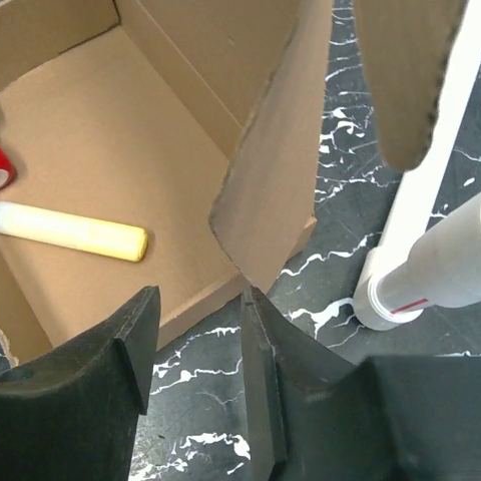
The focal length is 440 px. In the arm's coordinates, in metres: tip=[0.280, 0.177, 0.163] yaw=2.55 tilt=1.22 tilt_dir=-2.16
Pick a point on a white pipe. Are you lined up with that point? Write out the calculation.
White pipe: pixel (412, 205)
Where the gripper would land, going straight down: (213, 347)
Error right in the picture ≈ 0.134 m
Error up in the picture ≈ 0.087 m
Picture right, in the arm's axes = (cos(yaw), sin(yaw)) = (cos(2.55), sin(2.55)) = (-0.830, 0.558)
Picture up, in the arm's axes = (-sin(yaw), cos(yaw)) = (-0.558, -0.830)
Move = error right * picture right + error up * picture up = 0.134 * (-0.830, 0.558) + 0.087 * (-0.558, -0.830) = (-0.160, 0.003) m
New position = tip + move = (0.280, 0.177) + (-0.160, 0.003) = (0.120, 0.180) m
Length of the move = sqrt((-0.160)^2 + 0.003^2) = 0.160 m
Lined up (within 0.02 m)? 0.160 >= 0.02, so no
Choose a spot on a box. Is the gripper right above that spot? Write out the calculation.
Box: pixel (152, 95)
Where the gripper would land, going straight down: (213, 347)
Error right in the picture ≈ -0.047 m
Error up in the picture ≈ 0.199 m
Picture right, in the arm's axes = (cos(yaw), sin(yaw)) = (cos(2.55), sin(2.55)) = (-0.830, 0.558)
Picture up, in the arm's axes = (-sin(yaw), cos(yaw)) = (-0.558, -0.830)
Move = error right * picture right + error up * picture up = -0.047 * (-0.830, 0.558) + 0.199 * (-0.558, -0.830) = (-0.072, -0.191) m
New position = tip + move = (0.280, 0.177) + (-0.072, -0.191) = (0.208, -0.014) m
Length of the move = sqrt((-0.072)^2 + (-0.191)^2) = 0.204 m
Lined up (within 0.02 m)? 0.204 >= 0.02, so no
